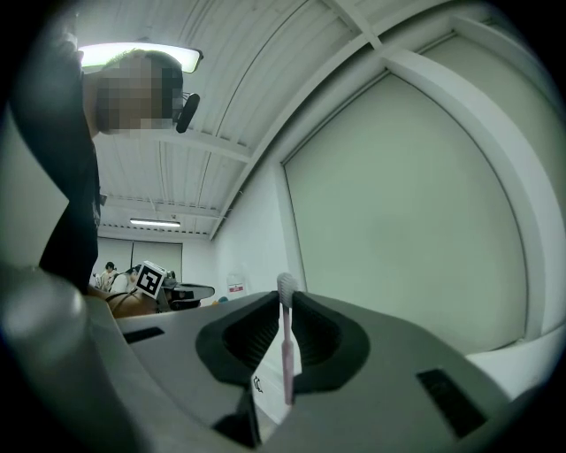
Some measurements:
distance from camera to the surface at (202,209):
2.77 m.
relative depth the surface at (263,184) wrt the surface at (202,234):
-2.42 m.
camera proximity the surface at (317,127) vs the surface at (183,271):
The surface at (317,127).
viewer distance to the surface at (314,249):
1.13 m.
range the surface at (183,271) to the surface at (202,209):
2.21 m.
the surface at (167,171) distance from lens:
1.63 m.
